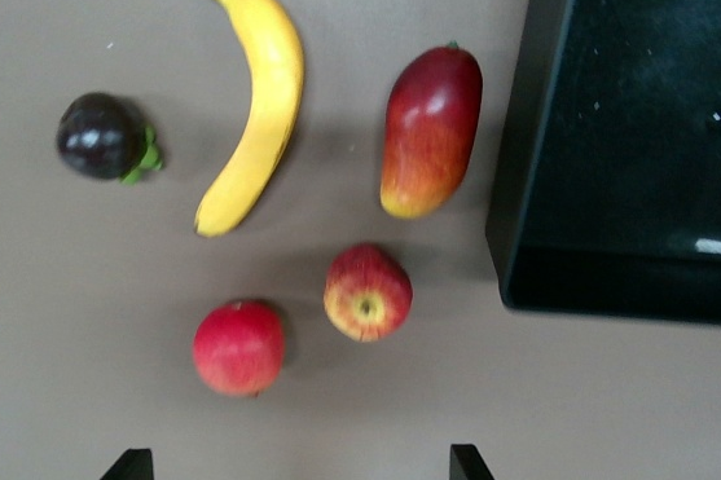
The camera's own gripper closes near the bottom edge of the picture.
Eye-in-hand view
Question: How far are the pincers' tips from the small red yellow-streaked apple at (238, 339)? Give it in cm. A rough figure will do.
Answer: 24 centimetres

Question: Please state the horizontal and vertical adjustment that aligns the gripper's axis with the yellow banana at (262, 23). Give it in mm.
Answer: 39 millimetres left / 207 millimetres up

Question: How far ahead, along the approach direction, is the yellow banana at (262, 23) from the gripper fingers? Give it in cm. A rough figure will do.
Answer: 18 centimetres

